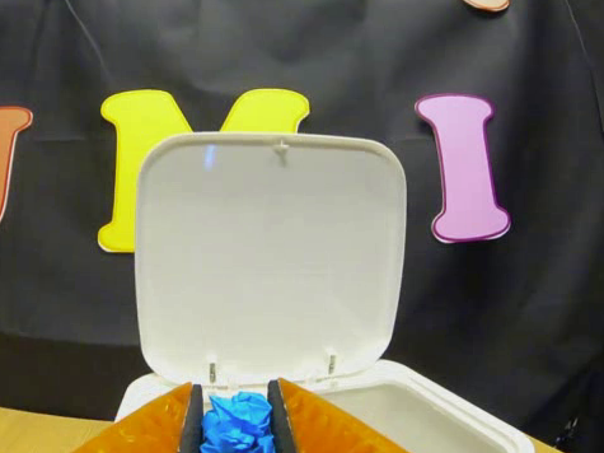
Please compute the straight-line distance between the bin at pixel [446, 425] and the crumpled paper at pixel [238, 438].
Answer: Approx. 14.8 cm.
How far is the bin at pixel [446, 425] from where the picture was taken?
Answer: Approx. 19.9 cm.
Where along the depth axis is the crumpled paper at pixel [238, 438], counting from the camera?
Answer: Approx. 11.0 cm.
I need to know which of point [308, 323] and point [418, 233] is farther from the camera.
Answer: Point [418, 233].
